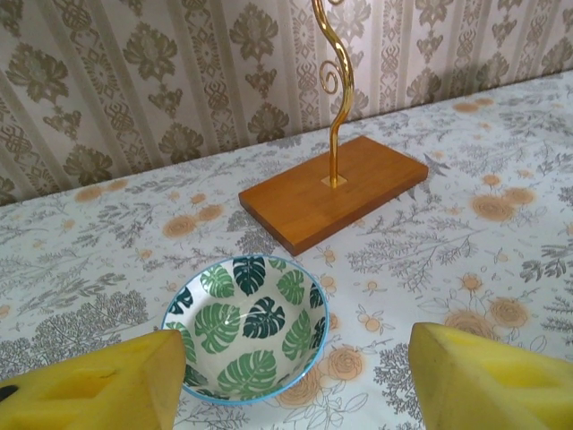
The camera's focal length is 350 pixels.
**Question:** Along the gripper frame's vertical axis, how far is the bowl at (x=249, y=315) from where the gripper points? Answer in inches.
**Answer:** 5.5 down

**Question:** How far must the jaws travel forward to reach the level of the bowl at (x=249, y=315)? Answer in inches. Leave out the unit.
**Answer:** 6.6

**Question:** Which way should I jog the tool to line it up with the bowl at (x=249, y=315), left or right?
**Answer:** left

